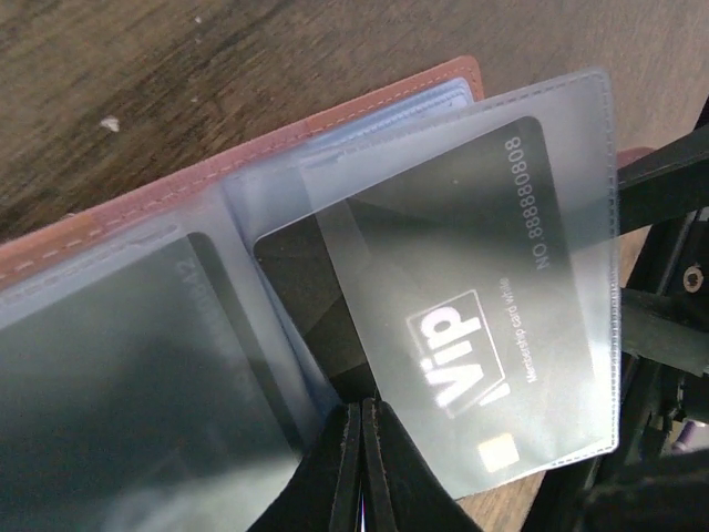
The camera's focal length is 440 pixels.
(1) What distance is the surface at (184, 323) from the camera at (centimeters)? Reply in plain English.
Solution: Measured from the camera, the surface at (184, 323) is 6cm away.
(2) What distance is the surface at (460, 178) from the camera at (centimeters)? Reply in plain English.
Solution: Measured from the camera, the surface at (460, 178) is 8cm away.
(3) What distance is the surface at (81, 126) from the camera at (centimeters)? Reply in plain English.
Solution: Measured from the camera, the surface at (81, 126) is 6cm away.
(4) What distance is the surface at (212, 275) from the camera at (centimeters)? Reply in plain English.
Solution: Measured from the camera, the surface at (212, 275) is 7cm away.
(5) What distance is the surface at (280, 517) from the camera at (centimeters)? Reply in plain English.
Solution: Measured from the camera, the surface at (280, 517) is 5cm away.
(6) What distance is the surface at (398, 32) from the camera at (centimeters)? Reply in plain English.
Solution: Measured from the camera, the surface at (398, 32) is 10cm away.
